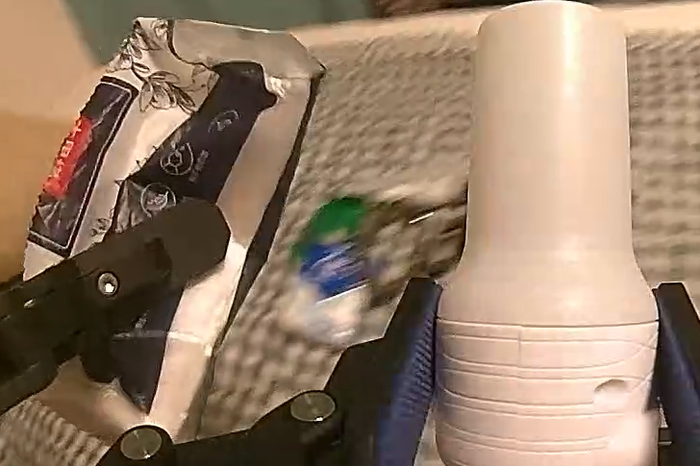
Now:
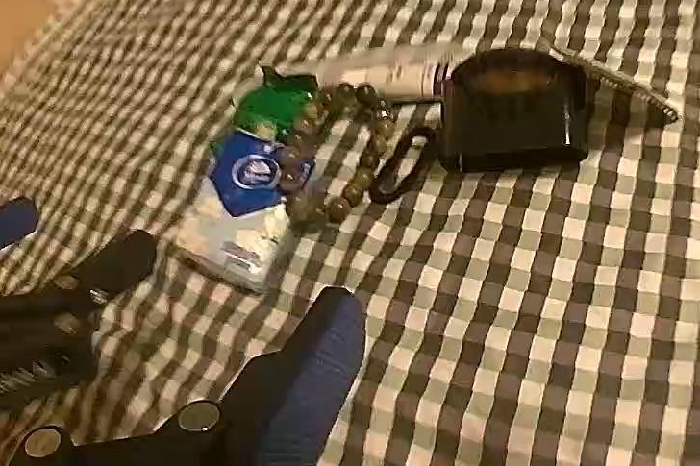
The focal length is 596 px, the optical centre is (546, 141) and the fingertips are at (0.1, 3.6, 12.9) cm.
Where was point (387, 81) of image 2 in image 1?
[422, 192]
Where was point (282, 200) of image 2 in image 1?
[359, 285]
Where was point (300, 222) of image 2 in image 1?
[376, 298]
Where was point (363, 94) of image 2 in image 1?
[404, 204]
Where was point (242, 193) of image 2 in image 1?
[329, 282]
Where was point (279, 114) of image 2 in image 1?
[346, 225]
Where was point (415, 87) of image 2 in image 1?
[444, 197]
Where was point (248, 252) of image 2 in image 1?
[339, 322]
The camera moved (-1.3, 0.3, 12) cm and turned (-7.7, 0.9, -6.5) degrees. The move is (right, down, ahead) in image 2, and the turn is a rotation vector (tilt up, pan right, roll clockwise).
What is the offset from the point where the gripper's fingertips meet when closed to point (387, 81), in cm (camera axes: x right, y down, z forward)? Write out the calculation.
In image 1: (422, 192)
Lens distortion: small
Corrected for the turn = (422, 192) rotated by (7.7, -0.9, 6.5) degrees = (412, 97)
Parallax in x = 412 − 387 = 25 px
Pixels from centre = 412 − 546 = -134 px
Depth = (focal length × move right − pixels from centre × move ahead) ÷ parallax = (596 × (-1.3) − (-134) × 12) ÷ 25 = (-774.8 − (-1608)) ÷ 25 = 833.2 ÷ 25 = 33.3 cm
Right of the camera ≈ -9.2 cm
Down from the camera ≈ -3.5 cm
Offset = (right, down, depth) − fingertips = (-9.2, -3.5, 33.3) − (0.1, 3.6, 12.9) = (-9.3, -7.1, 20.4) cm
Would closing now pinch that exact spot? no
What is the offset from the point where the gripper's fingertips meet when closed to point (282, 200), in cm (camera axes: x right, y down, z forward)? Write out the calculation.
In image 1: (359, 285)
Lens distortion: significant, but it mostly cancels in the depth
Corrected for the turn = (359, 285) rotated by (7.7, -0.9, 6.5) degrees = (342, 181)
Parallax in x = 342 − 282 = 60 px
Pixels from centre = 342 − 546 = -204 px
Depth = (focal length × move right − pixels from centre × move ahead) ÷ parallax = (596 × (-1.3) − (-204) × 12) ÷ 60 = (-774.8 − (-2448)) ÷ 60 = 1673.2 ÷ 60 = 27.9 cm
Right of the camera ≈ -13.4 cm
Down from the camera ≈ 3.0 cm
Offset = (right, down, depth) − fingertips = (-13.4, 3.0, 27.9) − (0.1, 3.6, 12.9) = (-13.5, -0.6, 15.0) cm
Would closing now pinch that exact spot? no
